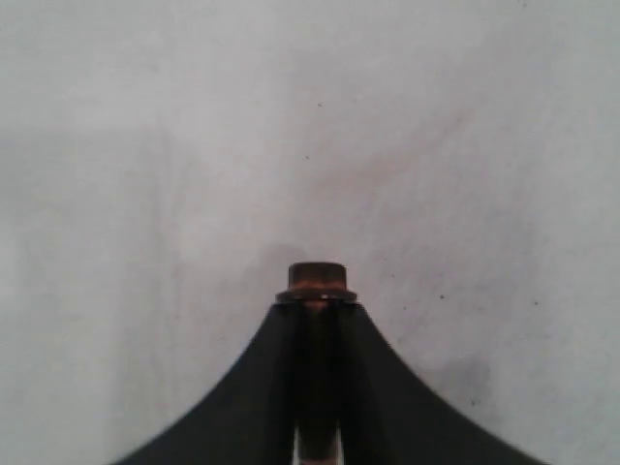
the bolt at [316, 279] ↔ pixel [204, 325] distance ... 0.05 metres
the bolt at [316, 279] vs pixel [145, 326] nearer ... the bolt at [316, 279]
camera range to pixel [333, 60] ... 0.15 metres
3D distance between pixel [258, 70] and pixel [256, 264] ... 0.06 metres
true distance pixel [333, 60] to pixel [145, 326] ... 0.10 metres
